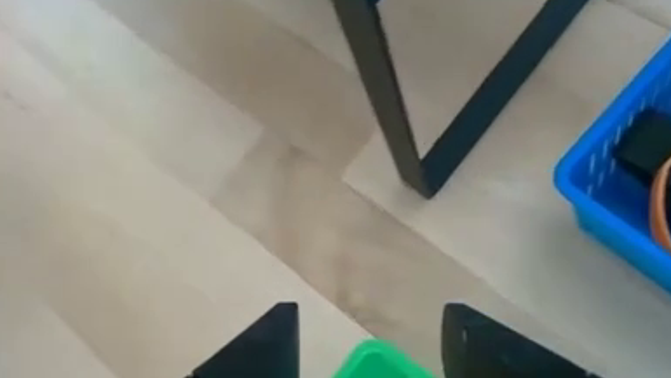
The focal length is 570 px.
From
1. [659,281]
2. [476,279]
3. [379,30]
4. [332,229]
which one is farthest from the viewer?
[332,229]

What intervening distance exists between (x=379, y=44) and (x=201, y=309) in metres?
0.169

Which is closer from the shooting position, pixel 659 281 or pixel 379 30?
pixel 379 30

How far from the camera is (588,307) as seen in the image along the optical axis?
227 mm

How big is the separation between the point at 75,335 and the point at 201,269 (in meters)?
0.073

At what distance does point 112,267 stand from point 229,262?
2.49 inches

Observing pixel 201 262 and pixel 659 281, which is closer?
pixel 659 281

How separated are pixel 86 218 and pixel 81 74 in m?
0.089

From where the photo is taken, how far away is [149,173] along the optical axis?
294mm

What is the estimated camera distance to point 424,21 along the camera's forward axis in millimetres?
288

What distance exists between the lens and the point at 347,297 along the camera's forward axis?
250 mm

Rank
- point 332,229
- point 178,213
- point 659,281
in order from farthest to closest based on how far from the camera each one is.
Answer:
1. point 178,213
2. point 332,229
3. point 659,281

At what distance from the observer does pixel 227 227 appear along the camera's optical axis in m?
0.274

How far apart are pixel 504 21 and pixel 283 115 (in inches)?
4.55

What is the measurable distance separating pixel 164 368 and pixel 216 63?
159 millimetres

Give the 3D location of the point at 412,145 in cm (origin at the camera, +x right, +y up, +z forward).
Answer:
(2.7, 1.5, 20.0)

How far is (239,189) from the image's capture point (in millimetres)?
280

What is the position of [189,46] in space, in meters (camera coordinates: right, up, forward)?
(-0.080, 0.078, 0.315)

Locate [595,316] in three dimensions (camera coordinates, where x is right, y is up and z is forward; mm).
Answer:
(104, -51, 226)

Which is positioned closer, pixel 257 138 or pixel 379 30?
pixel 379 30

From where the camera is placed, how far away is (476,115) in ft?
0.867

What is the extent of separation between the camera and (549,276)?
0.769ft

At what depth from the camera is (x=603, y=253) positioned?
0.764 feet
